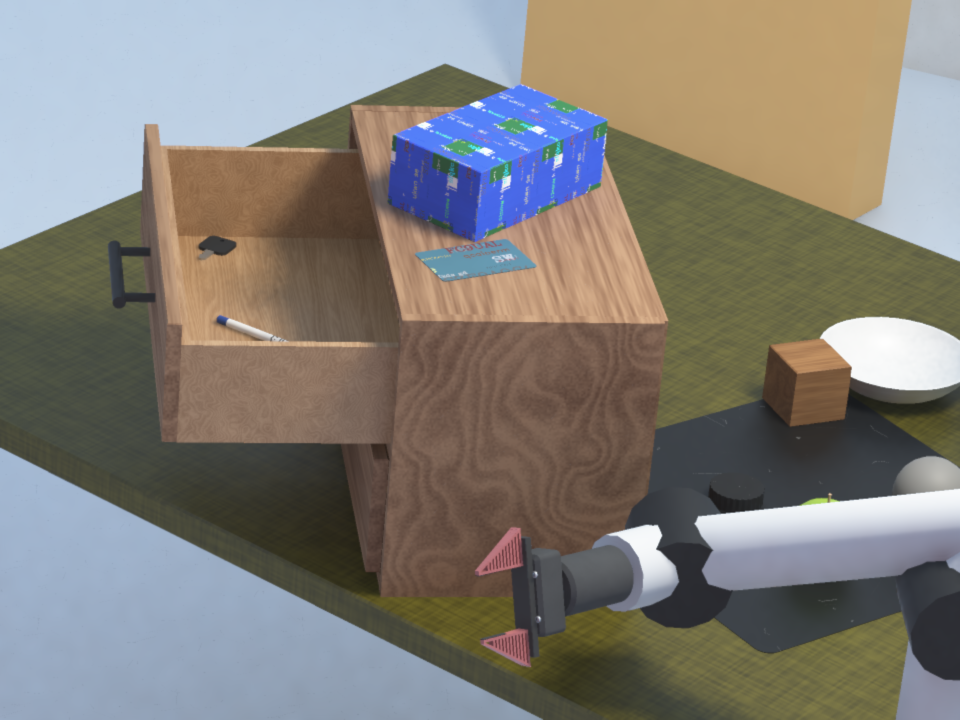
- What is the depth value of the cube at (x=806, y=382)?
- 3.1 m
- The bowl at (x=897, y=358) vs the spot at pixel (x=328, y=74): is the first one nearer the camera? (yes/no)
- Yes
- Estimate, in the real 3D scene, the distance from the cube at (x=806, y=382) to the key at (x=215, y=247).
- 0.5 m
- Quick one: depth of the box at (x=496, y=162)?
- 2.8 m
- What's the camera's distance to the key at (x=215, y=247)?
- 3.1 m
- Check which of the spot at pixel (x=121, y=191) and the spot at pixel (x=764, y=497) is farther from the camera.
- The spot at pixel (x=121, y=191)
- What is the distance between the camera and the spot at pixel (x=247, y=326)?
- 2.9 m
